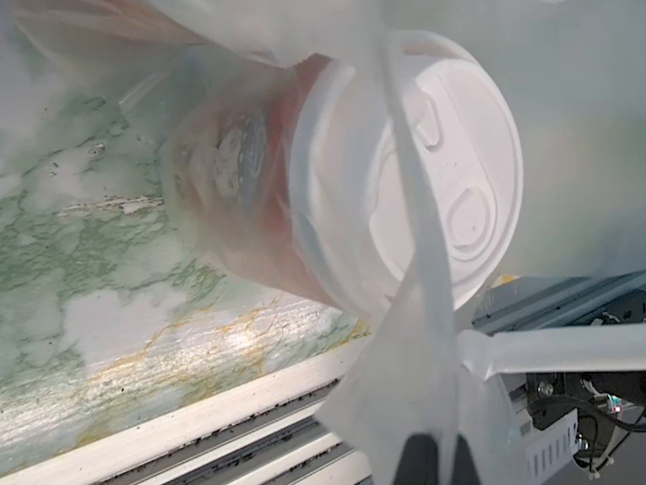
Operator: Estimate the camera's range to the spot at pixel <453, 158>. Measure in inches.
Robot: The depth is 6.8 inches.
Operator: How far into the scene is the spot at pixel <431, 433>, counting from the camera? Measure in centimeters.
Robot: 9.7 centimeters from the camera.
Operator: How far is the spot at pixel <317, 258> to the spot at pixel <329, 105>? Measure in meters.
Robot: Somewhere around 0.041 meters.
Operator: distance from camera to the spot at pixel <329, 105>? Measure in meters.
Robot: Approximately 0.153 meters.
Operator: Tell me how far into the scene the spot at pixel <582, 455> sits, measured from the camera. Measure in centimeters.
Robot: 54.1 centimeters.
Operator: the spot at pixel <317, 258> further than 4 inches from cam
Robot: yes
